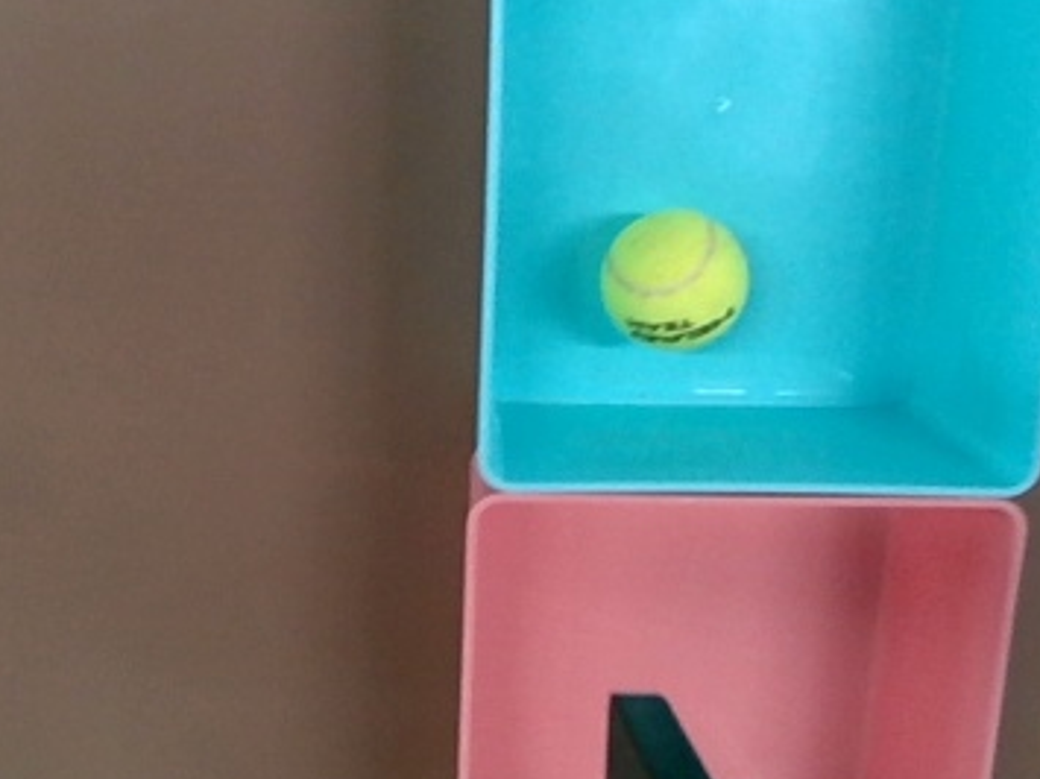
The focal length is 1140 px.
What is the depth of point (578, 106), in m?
0.55
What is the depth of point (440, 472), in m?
0.58
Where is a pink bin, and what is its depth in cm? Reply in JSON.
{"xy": [824, 639], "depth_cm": 59.3}
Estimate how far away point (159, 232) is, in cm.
55.8
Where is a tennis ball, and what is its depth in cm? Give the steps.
Position in the image: (675, 279)
Opposite edges: (606, 256), (745, 302)
Span in pixels = √((745 − 606)² + (302 − 256)²) = 146 px
Actual span ≈ 6.6 cm
Depth = focal length × actual span / span in pixels = 1140 × 6.6 / 146 = 51.5 cm
